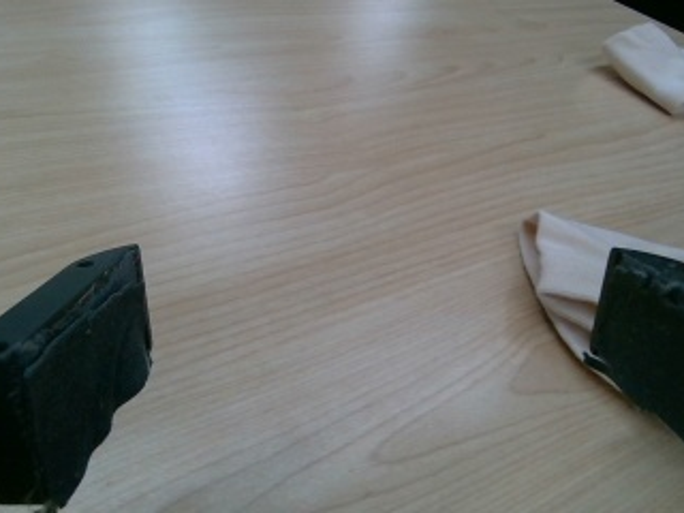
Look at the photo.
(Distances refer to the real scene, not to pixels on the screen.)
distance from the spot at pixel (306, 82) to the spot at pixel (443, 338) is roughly 7.8 inches
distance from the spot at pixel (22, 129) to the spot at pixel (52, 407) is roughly 8.5 inches
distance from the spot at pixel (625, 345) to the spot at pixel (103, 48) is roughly 12.8 inches
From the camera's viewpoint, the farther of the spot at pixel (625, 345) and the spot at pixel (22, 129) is the spot at pixel (22, 129).
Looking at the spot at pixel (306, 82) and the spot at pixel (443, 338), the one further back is the spot at pixel (306, 82).
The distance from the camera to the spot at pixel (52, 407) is 2.4 inches.
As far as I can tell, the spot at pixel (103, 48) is 11.4 inches from the camera.
